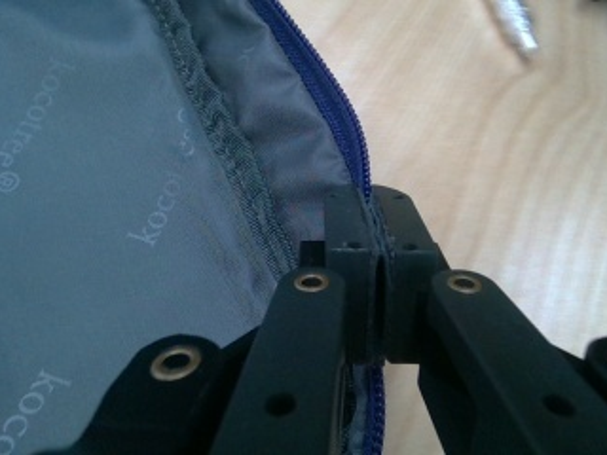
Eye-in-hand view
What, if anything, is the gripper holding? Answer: The zippered edge of a fabric item.
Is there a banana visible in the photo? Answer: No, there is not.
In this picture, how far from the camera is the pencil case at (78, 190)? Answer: 12.6 cm
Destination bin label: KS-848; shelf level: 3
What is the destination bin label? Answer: KS-848
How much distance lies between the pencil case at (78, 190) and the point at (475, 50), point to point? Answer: 16.1 cm
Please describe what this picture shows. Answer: A black two-fingered gripper is closed on the zippered edge of a grey fabric item with a printed lining, above a light wood-grain surface.
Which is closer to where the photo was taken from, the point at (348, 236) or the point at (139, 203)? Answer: the point at (348, 236)
